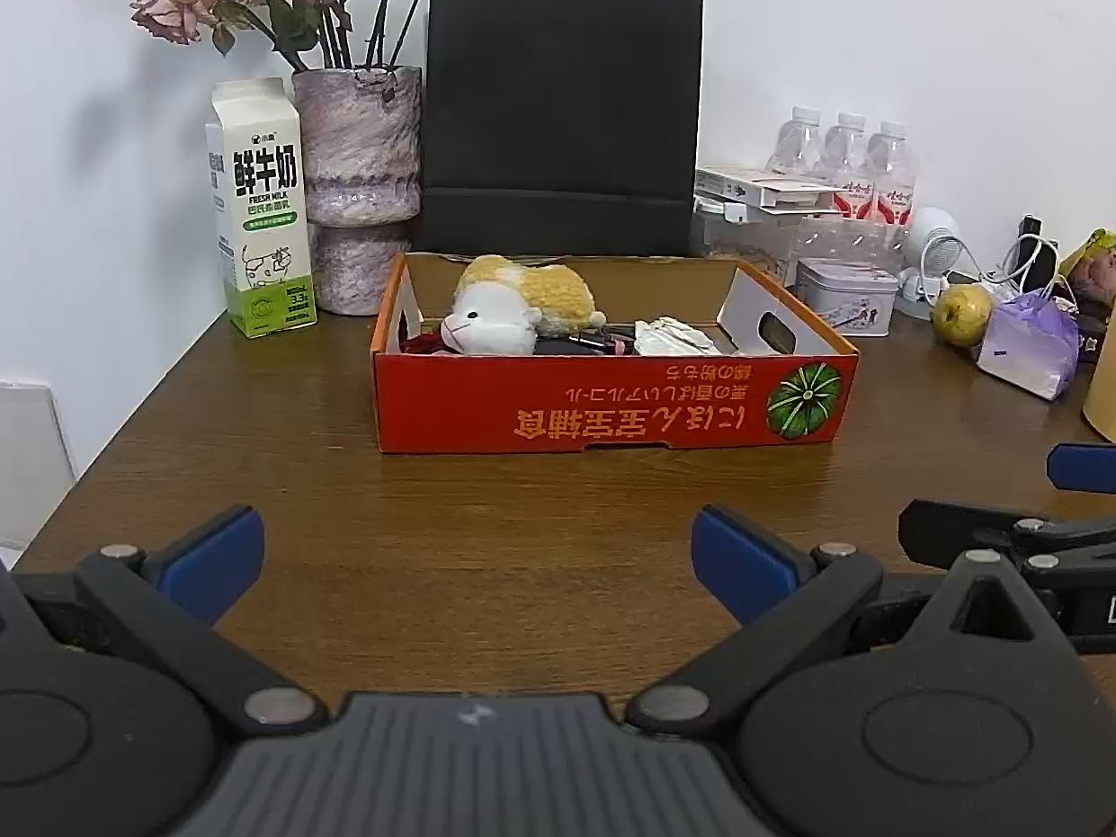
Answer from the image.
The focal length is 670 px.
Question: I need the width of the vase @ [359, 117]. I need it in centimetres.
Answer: The vase @ [359, 117]: about 10.4 cm.

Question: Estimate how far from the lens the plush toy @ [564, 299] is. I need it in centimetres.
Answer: Its depth is about 48.5 cm.

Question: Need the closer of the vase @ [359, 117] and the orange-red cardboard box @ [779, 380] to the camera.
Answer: The orange-red cardboard box sits closer.

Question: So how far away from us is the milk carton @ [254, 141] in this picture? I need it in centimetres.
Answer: About 53.8 cm from the camera.

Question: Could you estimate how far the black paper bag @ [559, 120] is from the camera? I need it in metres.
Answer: It's 0.583 m away.

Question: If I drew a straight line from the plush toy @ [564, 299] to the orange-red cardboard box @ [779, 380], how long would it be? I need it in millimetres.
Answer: About 164 mm apart.

